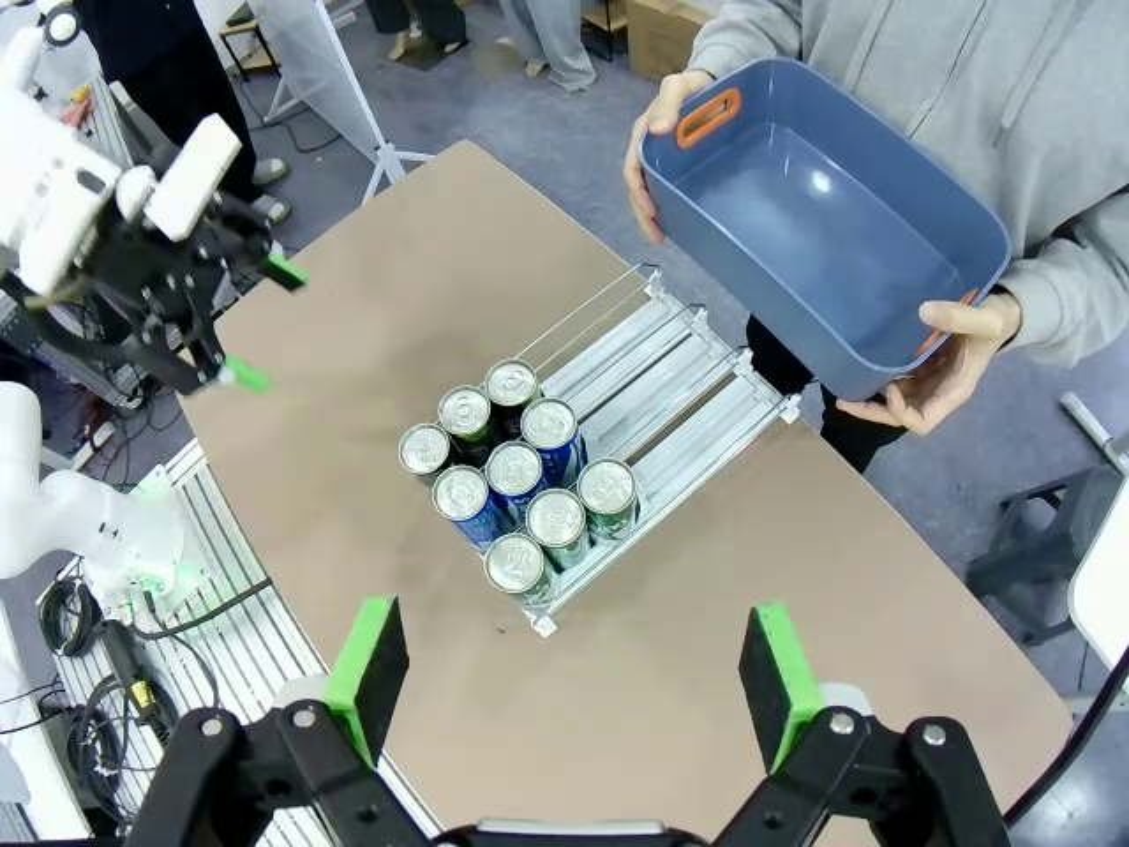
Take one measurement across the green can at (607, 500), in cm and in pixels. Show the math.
Physical span ≈ 4.6 cm
Edges: (585, 506), (636, 493)
Span in pixels = sqrt((636 - 585)^2 + (506 - 493)^2) = 53 px
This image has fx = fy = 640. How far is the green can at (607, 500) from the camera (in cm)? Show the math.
Distance = focal length * physical span / span in pixels = 640 * 4.6 / 53 = 55.5 cm
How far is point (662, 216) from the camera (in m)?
0.533
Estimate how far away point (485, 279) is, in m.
0.818
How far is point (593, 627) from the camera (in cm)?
64.2
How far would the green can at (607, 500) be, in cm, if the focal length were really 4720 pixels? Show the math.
Distance = focal length * physical span / span in pixels = 4720 * 4.6 / 53 = 409.7 cm
